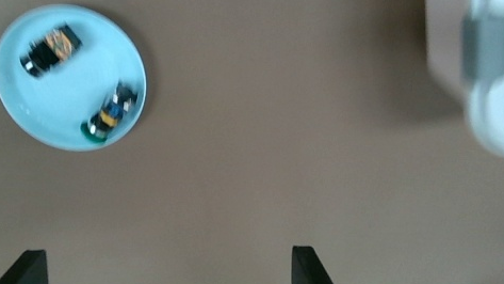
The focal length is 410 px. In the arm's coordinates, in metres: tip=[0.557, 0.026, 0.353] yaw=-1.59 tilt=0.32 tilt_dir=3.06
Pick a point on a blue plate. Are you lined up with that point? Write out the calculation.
Blue plate: pixel (57, 99)
Spot straight below the gripper: (194, 29)
Offset right in the picture ~ -0.178 m
Offset up in the picture ~ -0.087 m
Picture right, in the arm's axes = (cos(yaw), sin(yaw)) = (cos(-1.59), sin(-1.59)) = (-0.019, -1.000)
Picture up, in the arm's axes = (-sin(yaw), cos(yaw)) = (1.000, -0.019)
Move = offset right * picture right + offset up * picture up = -0.178 * (-0.019, -1.000) + (-0.087) * (1.000, -0.019) = (-0.084, 0.180) m
Target = tip + move = (0.557, 0.026) + (-0.084, 0.180) = (0.473, 0.206) m
Length of the move = sqrt((-0.084)**2 + 0.180**2) = 0.199 m
Lined up (within 0.02 m)? 0.199 >= 0.02, so no
